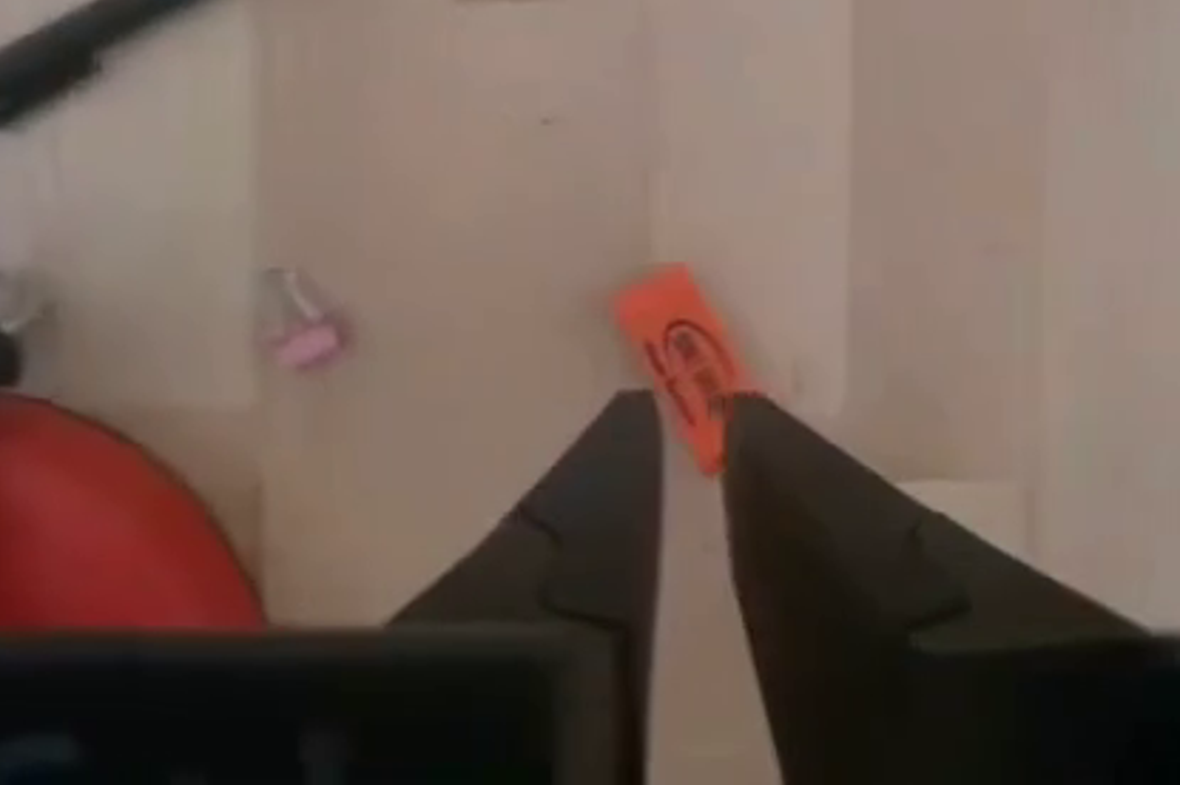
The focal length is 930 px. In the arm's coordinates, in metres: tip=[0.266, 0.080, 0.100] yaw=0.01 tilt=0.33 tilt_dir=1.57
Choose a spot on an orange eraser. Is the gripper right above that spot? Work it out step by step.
Orange eraser: at (675, 331)
Spot straight below the gripper: (638, 336)
Error right in the image: about 0.009 m
Error up in the image: about 0.002 m
Image right, in the arm's axes = (cos(yaw), sin(yaw)) = (cos(0.01), sin(0.01)) = (1.000, 0.010)
Image up, in the arm's axes = (-sin(yaw), cos(yaw)) = (-0.010, 1.000)
Move = error right * image right + error up * image up = 0.009 * (1.000, 0.010) + 0.002 * (-0.010, 1.000) = (0.009, 0.002) m
New position = tip + move = (0.266, 0.080) + (0.009, 0.002) = (0.275, 0.082) m
Length of the move = sqrt(0.009^2 + 0.002^2) = 0.009 m
Lined up (within 0.02 m)? 0.009 < 0.02, so yes
